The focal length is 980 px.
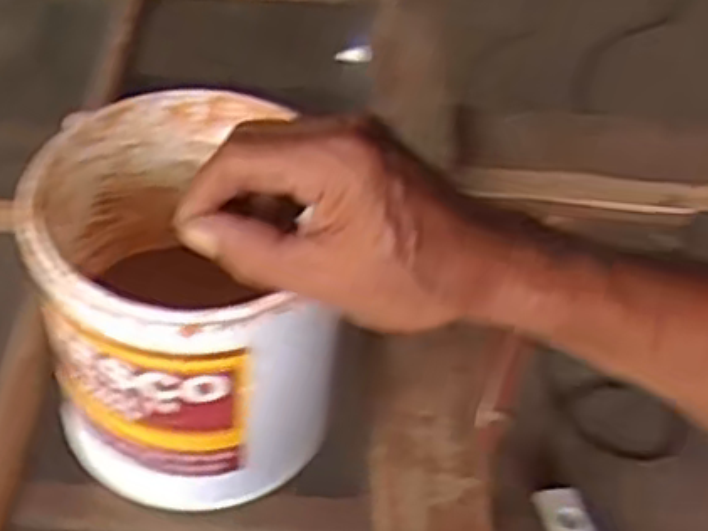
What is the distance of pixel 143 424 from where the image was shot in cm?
54.4

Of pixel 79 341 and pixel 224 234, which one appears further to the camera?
pixel 79 341

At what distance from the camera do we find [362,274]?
1.274ft

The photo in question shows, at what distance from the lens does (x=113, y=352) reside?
19.57 inches

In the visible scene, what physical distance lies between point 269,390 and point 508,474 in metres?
1.083

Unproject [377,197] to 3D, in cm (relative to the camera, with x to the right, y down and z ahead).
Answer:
(0.9, -2.6, 37.7)

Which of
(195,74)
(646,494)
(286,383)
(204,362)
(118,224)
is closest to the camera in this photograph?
(204,362)

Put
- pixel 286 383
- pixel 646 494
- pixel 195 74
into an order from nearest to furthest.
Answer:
pixel 286 383 → pixel 195 74 → pixel 646 494

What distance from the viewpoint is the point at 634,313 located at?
0.411 metres

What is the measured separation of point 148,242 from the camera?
0.649 m

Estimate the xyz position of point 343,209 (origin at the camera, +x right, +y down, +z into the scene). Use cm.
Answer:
(-0.4, -2.2, 37.8)

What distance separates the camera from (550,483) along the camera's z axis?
159.5cm

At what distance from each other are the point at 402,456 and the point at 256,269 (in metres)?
0.273

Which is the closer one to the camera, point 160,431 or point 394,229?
point 394,229

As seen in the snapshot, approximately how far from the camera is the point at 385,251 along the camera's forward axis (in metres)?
0.381

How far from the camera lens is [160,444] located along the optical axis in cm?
55.9

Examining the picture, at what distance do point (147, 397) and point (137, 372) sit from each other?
22mm

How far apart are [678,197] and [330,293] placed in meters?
0.605

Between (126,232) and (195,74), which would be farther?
(195,74)

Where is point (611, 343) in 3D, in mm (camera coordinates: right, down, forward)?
(106, 32, 425)

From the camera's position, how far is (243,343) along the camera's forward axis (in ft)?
1.611

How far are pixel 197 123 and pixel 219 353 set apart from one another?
0.168 meters

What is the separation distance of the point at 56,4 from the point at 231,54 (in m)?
0.230
